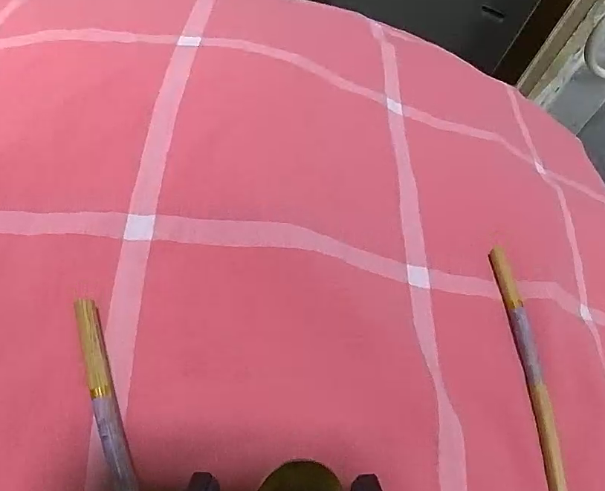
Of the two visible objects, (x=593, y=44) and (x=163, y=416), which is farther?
(x=593, y=44)

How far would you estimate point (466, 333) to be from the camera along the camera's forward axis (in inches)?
6.40

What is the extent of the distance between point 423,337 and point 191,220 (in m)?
0.090

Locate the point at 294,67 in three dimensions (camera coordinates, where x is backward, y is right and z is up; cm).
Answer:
(-21.3, -0.3, 8.9)

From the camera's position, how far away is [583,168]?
11.79 inches

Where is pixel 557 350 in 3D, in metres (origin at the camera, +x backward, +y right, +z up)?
(-0.172, 0.110, -0.038)

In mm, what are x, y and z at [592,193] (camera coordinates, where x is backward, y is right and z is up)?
(-275, 201, 50)

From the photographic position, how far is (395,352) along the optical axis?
0.486 ft

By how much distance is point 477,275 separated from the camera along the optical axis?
183 millimetres

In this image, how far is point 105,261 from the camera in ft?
0.446

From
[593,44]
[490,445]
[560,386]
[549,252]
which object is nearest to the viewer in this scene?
[490,445]

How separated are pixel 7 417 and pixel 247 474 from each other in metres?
0.070

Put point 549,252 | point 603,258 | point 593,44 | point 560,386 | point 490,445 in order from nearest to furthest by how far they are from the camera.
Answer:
1. point 490,445
2. point 560,386
3. point 549,252
4. point 603,258
5. point 593,44

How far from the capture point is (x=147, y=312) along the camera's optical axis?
13.1 centimetres

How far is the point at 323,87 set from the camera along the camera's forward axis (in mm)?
212

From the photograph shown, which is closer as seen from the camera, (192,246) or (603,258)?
(192,246)

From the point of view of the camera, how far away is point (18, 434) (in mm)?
99

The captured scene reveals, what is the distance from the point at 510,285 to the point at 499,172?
0.252ft

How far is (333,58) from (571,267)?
162 mm

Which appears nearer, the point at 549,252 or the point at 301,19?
the point at 549,252

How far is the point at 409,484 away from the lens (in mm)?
121

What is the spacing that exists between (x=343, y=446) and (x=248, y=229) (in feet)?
0.256

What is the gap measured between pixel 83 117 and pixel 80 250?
0.199 ft
